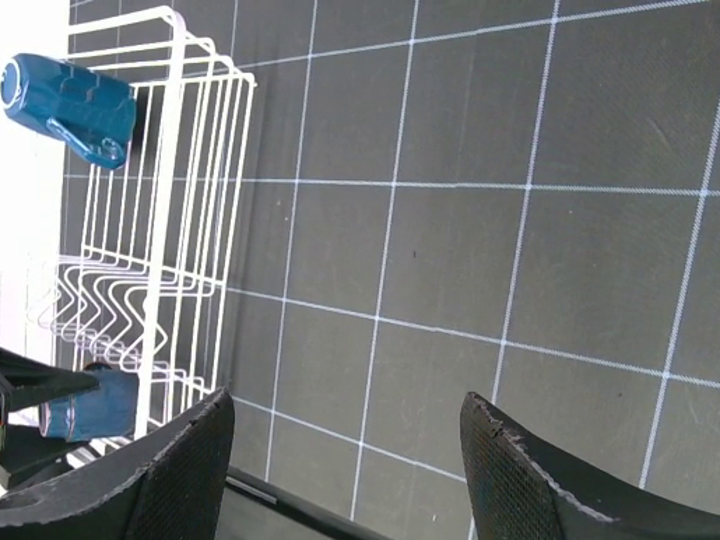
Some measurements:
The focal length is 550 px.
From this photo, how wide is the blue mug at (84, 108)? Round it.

8 cm

